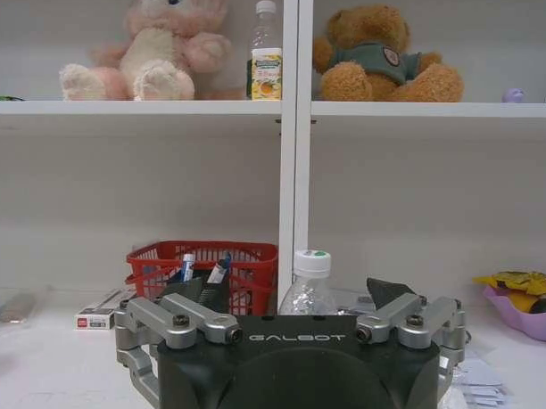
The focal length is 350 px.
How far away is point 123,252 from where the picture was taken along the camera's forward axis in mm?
726

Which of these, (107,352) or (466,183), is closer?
(107,352)

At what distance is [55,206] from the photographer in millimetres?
728

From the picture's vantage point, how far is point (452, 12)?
2.183ft

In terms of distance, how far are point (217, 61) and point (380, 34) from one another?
27.1 centimetres

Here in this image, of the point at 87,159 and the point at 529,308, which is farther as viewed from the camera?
the point at 87,159

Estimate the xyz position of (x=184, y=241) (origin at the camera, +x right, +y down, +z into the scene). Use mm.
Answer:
(-179, 76, 704)

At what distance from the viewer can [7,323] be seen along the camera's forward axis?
54.3 cm

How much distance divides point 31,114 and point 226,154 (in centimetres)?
33.2

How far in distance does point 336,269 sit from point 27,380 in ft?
1.728

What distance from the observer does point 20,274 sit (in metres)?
0.741

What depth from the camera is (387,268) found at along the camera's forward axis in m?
0.709

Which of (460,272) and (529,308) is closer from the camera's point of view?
(529,308)

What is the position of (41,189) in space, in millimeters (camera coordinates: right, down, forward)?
(-490, -32, 728)

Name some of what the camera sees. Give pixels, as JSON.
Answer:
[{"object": "clear bottle", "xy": [310, 287]}]

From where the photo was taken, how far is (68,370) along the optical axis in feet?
1.408

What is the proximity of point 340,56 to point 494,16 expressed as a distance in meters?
0.334

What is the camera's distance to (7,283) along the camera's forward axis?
2.439ft
